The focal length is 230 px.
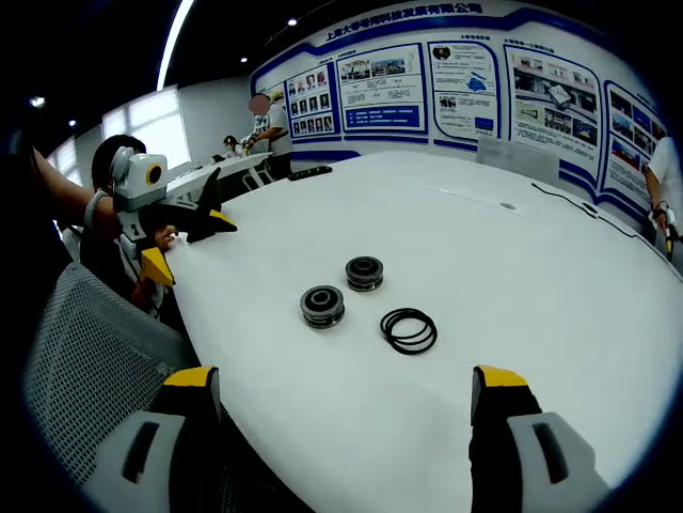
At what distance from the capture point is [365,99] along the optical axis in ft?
7.03

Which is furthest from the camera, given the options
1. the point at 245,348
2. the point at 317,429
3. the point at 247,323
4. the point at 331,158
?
the point at 331,158

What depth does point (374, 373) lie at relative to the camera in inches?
6.40

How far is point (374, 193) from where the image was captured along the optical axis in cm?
50.8

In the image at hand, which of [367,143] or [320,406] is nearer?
[320,406]

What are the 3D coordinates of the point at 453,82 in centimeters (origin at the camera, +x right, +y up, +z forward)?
(99.9, 168.7, 141.8)

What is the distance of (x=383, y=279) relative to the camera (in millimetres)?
256

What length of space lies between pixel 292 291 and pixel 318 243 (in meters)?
0.11

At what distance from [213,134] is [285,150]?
2.48m

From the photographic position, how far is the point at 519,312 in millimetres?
187

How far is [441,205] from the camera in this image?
16.96 inches

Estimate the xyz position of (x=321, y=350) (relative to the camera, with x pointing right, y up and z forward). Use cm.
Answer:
(-2.1, -7.5, 18.5)

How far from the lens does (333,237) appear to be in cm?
34.8

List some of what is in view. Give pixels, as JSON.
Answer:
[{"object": "mesh chair", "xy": [97, 364]}]

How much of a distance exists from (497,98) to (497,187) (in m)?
1.64

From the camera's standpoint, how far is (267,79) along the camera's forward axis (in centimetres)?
291.5

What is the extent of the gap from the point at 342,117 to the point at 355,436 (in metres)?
3.13

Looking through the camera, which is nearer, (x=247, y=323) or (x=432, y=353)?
(x=432, y=353)
